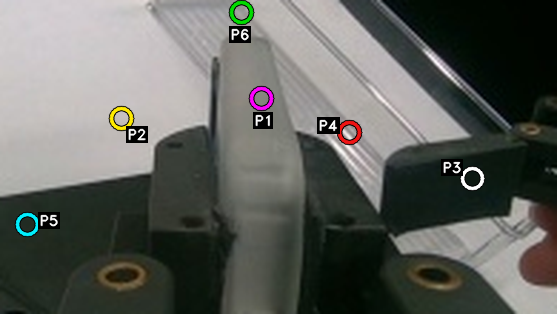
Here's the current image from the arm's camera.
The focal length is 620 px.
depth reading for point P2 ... 32 centimeters
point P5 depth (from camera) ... 23 centimeters
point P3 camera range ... 18 centimeters
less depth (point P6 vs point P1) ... point P1
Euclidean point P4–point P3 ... 24 centimeters
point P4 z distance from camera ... 42 centimeters
